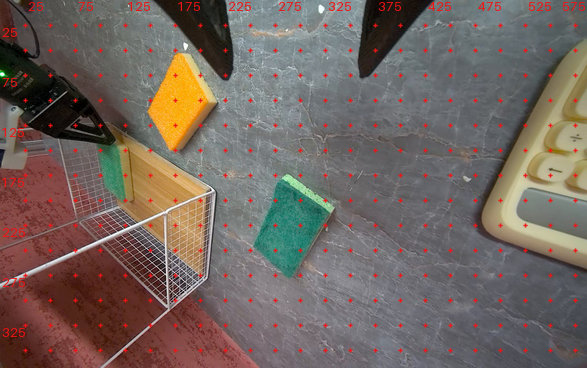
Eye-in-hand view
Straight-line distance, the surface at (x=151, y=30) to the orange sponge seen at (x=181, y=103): 4.5 in.
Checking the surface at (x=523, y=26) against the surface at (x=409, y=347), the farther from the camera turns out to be the surface at (x=409, y=347).
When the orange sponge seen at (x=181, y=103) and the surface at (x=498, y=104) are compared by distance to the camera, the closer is the surface at (x=498, y=104).
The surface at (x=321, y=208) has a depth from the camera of 8.9 in.
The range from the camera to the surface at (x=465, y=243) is 7.5 in.
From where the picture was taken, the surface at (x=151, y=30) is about 11.6 in away.
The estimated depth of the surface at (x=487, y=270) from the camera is 7.4 in.
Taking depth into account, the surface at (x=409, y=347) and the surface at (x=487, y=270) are 5.2 in apart.
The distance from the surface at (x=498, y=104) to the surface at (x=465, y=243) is 4.4 in.
